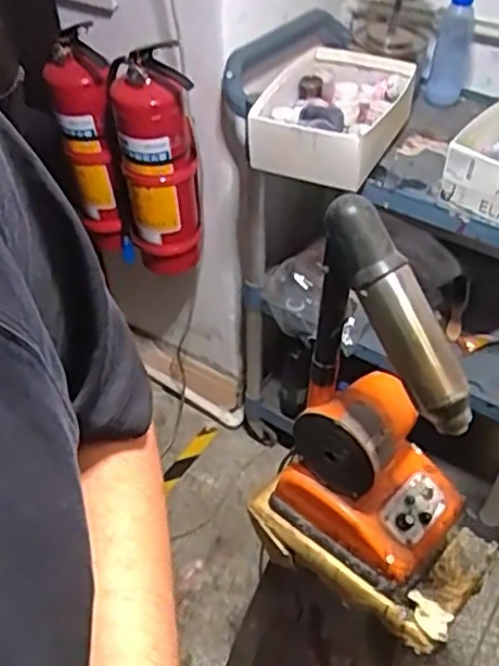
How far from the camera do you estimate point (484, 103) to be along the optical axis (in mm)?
1320

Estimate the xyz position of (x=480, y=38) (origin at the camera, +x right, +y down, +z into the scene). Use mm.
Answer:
(479, -612, 1417)

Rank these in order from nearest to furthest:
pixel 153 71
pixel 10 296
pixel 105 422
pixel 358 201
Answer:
pixel 10 296 < pixel 105 422 < pixel 358 201 < pixel 153 71

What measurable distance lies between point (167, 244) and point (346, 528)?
672mm

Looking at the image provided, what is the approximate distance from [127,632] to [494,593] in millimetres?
1378

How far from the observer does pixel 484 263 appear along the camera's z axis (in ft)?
4.958

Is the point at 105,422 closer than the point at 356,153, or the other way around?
the point at 105,422

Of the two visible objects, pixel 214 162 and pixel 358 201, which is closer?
pixel 358 201

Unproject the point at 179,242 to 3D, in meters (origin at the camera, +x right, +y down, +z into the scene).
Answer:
(-0.138, -0.179, 1.359)

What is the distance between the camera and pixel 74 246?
0.335 m

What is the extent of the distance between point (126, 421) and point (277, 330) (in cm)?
108.2

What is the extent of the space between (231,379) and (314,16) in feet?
2.791

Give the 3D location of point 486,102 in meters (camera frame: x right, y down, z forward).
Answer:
(0.456, -0.443, 1.313)

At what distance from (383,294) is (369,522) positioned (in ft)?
1.197

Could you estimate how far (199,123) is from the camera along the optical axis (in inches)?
48.13

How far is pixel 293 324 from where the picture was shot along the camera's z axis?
1381 mm

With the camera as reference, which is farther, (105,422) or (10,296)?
(105,422)

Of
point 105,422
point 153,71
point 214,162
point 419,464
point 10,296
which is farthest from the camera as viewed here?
point 214,162

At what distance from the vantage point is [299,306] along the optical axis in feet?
4.449

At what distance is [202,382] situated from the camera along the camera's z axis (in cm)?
176.7

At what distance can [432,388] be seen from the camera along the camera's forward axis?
2.352ft

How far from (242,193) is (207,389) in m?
0.648

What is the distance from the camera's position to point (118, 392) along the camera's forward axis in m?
0.372
